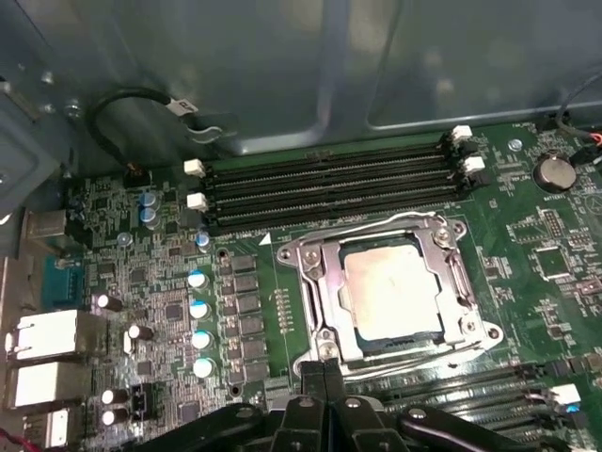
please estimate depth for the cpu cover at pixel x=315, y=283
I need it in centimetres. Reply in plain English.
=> From where the picture was taken, the cpu cover at pixel x=315, y=283 is about 18.3 centimetres away.
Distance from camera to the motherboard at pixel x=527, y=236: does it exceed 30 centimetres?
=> no
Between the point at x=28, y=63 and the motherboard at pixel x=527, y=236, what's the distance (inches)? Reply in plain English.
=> The actual distance between the point at x=28, y=63 and the motherboard at pixel x=527, y=236 is close to 9.5 inches.
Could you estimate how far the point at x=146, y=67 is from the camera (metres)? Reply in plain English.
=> The depth of the point at x=146, y=67 is 0.152 metres.
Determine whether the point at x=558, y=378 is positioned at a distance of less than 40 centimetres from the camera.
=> yes
